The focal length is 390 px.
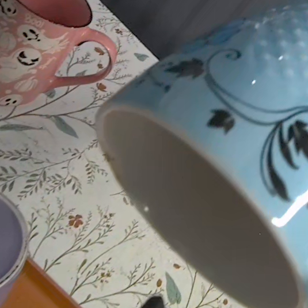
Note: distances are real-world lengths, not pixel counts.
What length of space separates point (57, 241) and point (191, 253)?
29.3 cm

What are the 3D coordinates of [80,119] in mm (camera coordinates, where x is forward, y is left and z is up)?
(526, 81, 42)

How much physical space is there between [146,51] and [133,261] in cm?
37.3

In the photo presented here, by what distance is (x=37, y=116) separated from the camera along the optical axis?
49.3cm

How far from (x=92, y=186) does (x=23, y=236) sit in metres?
0.18

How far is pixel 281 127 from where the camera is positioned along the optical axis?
0.292ft

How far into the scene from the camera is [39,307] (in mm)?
373

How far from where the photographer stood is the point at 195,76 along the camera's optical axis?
3.86 inches

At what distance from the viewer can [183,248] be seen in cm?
14.4

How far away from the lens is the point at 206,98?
9.3 cm

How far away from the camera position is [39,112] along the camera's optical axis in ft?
1.63

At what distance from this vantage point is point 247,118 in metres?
0.09

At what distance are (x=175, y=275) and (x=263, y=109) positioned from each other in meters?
0.39

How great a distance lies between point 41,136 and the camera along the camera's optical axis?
48.0 cm

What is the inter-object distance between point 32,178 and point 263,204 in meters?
0.38

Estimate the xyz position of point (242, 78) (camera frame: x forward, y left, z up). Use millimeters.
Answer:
(94, -21, 17)

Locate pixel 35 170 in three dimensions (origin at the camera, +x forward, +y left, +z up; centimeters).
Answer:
(45.1, 10.7, -1.1)
